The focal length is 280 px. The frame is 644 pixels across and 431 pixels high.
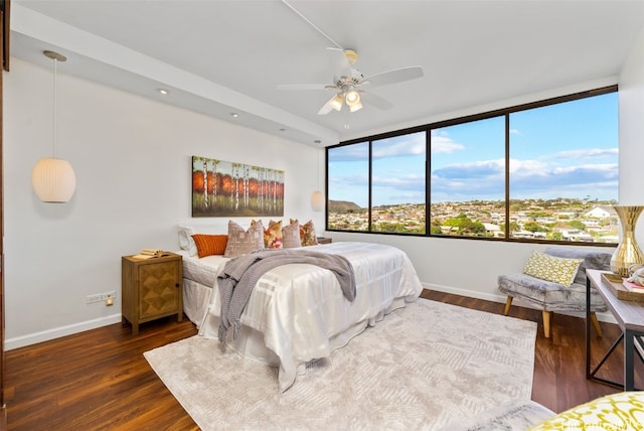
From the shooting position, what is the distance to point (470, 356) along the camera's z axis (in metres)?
2.35

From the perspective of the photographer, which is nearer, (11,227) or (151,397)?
(151,397)

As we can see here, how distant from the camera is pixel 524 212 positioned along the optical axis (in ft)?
12.2

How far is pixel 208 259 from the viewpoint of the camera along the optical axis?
10.4 feet

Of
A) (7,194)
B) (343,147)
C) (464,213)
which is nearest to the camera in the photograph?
(7,194)

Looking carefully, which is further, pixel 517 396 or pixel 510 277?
pixel 510 277

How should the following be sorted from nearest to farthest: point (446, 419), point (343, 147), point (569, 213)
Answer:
point (446, 419) → point (569, 213) → point (343, 147)

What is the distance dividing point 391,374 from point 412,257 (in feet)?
8.95

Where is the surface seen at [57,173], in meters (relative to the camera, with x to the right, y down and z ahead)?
(-2.28, -0.36, 2.42)

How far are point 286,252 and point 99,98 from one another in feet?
8.22

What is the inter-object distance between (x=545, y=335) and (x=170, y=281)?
151 inches

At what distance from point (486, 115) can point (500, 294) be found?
2.49m

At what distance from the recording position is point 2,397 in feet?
5.33

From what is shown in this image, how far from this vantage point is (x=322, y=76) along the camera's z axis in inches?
123

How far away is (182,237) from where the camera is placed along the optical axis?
3488 millimetres

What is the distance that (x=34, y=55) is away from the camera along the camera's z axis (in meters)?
2.41

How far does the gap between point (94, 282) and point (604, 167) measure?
18.9 ft

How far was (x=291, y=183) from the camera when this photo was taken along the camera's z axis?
16.7ft

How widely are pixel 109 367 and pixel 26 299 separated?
1135 millimetres

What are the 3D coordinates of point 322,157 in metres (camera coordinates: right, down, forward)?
(0.01, -1.21, 5.84)

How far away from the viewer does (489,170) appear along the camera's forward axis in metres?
3.99

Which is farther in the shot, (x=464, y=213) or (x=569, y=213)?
(x=464, y=213)

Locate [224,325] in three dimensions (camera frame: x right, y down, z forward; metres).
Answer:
(-0.80, 0.90, 2.29)
